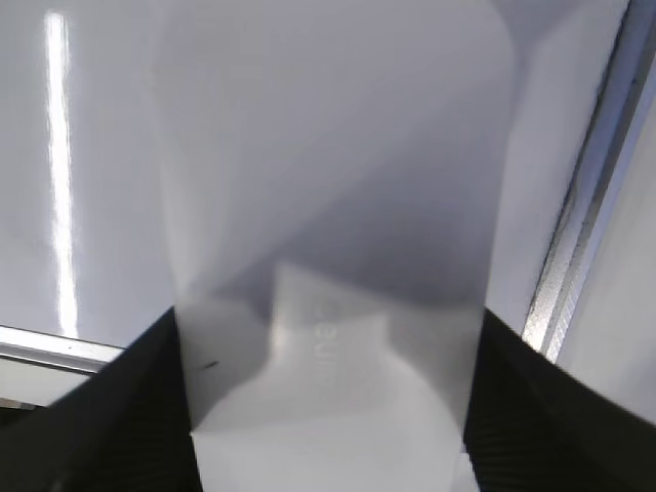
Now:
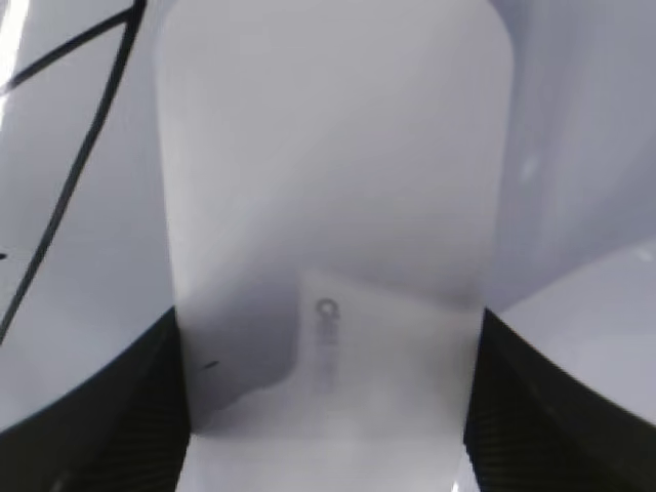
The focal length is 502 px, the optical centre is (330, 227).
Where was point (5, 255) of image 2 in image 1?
out of view
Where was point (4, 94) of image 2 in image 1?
out of view
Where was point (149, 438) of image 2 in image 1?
on the gripper
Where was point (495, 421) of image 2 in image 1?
on the gripper
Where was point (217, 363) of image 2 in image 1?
moved
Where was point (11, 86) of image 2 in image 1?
out of view
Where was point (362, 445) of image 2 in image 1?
out of view
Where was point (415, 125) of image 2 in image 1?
out of view
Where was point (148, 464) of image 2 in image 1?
on the gripper
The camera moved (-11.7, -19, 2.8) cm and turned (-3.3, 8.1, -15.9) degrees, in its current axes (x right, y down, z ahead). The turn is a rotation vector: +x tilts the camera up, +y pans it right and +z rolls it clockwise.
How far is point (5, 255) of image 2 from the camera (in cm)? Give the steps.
Same point in image 1: out of view, so can't triangulate
Depth by eye ≈ 14.1 cm
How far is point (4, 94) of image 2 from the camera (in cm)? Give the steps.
Same point in image 1: out of view, so can't triangulate
Depth by eye ≈ 12.3 cm
